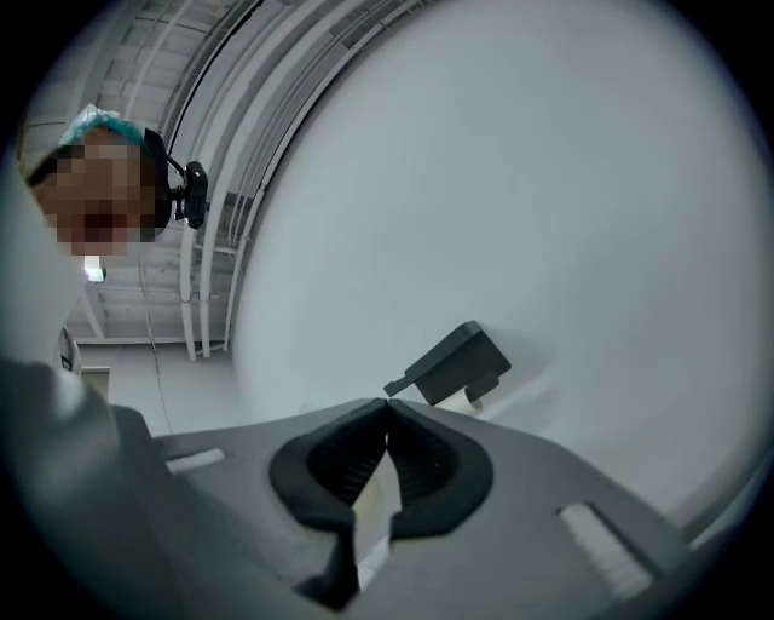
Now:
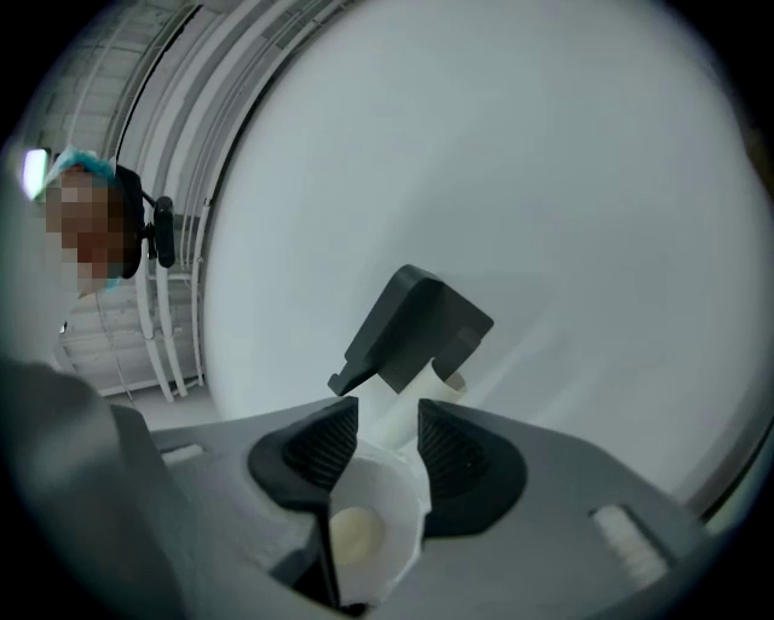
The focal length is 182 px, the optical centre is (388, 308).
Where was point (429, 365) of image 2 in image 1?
[463, 390]
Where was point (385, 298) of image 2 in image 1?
[446, 342]
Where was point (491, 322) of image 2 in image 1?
[509, 366]
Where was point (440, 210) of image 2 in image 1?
[493, 269]
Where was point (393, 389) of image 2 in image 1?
[427, 400]
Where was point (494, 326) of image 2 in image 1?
[510, 369]
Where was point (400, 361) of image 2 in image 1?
[438, 380]
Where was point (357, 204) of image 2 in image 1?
[423, 241]
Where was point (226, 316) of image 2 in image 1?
[269, 297]
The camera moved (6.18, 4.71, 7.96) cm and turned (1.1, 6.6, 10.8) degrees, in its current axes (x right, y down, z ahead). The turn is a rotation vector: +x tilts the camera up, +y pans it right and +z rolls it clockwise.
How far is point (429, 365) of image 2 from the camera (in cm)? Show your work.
Same point in image 1: (463, 390)
Lens distortion: too large to triangulate
Depth ≈ 16.5 cm
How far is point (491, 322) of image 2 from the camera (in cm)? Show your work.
Same point in image 1: (509, 366)
Lens distortion: too large to triangulate
Depth ≈ 21.4 cm
